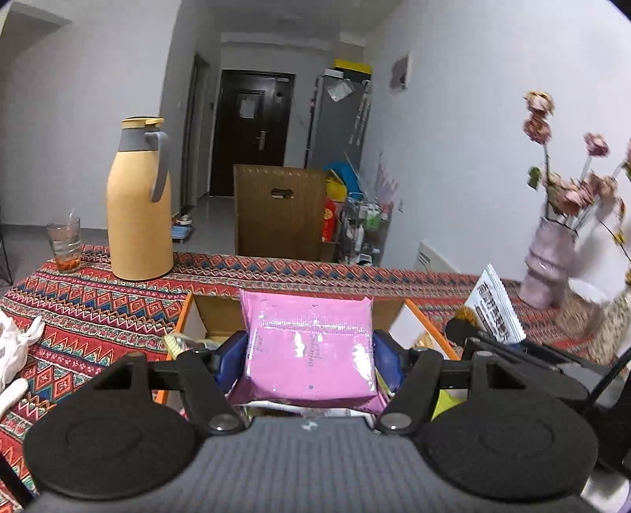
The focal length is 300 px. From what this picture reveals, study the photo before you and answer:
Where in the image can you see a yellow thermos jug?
[138,205]

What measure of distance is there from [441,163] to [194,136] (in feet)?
10.461

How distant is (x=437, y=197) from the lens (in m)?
1.481

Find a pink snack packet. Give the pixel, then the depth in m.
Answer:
(311,347), 0.142 m

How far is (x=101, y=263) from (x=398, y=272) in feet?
2.337

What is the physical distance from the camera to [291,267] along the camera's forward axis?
65.5 centimetres

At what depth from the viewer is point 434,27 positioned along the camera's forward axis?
1.344 meters

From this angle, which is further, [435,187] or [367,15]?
[367,15]

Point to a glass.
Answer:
(65, 245)

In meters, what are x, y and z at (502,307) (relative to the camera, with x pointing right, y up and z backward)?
(0.131, -0.030, -0.170)

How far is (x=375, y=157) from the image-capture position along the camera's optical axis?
2.500 meters

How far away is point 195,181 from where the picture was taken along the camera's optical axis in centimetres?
368.9

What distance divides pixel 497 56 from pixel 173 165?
9.982 ft

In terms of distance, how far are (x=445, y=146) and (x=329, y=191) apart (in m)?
1.355

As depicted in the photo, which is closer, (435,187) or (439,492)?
(439,492)

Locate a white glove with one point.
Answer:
(15,343)

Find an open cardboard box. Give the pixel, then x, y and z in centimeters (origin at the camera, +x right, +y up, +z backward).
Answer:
(185, 315), at (-15.1, -6.2, -32.7)

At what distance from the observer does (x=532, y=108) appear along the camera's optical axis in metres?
0.452

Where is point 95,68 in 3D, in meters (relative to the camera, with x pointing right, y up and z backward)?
(-2.071, 1.878, -1.771)

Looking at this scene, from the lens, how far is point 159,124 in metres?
0.441

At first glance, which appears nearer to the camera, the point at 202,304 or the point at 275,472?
the point at 275,472

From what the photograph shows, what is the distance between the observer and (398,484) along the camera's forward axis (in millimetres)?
39
